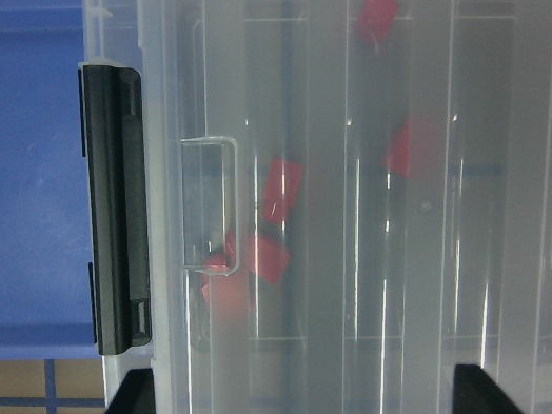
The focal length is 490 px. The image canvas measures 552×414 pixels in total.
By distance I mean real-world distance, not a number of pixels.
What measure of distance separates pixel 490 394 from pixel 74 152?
43.1cm

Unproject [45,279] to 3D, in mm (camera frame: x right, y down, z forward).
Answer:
(-229, 72, 481)

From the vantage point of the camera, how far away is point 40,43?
0.45 metres

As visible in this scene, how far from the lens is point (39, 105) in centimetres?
45.6

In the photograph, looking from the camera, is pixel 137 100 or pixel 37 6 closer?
pixel 137 100

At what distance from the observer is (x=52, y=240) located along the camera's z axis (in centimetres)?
47.6

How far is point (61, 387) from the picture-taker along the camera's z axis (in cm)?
49.9

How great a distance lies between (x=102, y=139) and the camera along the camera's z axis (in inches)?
11.31

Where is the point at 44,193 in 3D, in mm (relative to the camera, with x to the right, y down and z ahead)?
(-225, -13, 469)

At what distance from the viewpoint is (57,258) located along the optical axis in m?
0.48

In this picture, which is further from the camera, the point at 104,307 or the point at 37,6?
the point at 37,6

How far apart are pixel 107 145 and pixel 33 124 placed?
21.9 cm

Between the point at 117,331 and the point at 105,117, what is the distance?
130 millimetres

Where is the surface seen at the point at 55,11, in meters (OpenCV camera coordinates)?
(-0.199, -0.176, 0.430)

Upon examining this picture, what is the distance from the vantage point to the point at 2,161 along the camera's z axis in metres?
0.46

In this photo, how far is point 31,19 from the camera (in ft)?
1.43

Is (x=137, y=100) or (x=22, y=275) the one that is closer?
(x=137, y=100)

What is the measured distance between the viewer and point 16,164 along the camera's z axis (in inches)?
18.26

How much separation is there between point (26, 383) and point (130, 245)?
11.90 inches

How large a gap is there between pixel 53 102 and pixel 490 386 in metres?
0.45

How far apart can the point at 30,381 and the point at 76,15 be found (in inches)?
14.44
